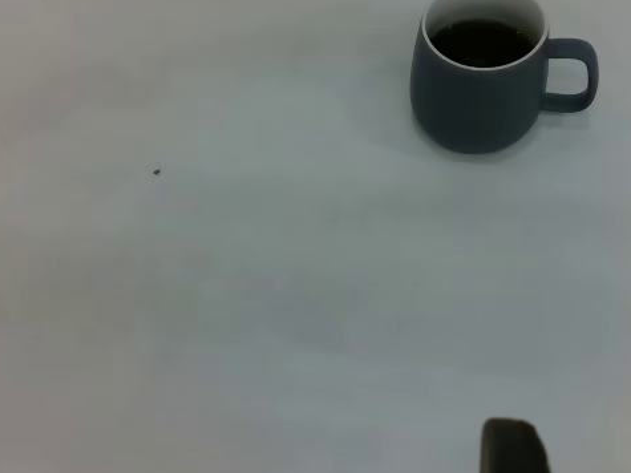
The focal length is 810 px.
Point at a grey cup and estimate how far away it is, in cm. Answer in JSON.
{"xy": [481, 80], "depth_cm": 50.6}
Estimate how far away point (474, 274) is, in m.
0.536
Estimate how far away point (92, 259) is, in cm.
55.0
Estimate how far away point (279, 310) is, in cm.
52.6
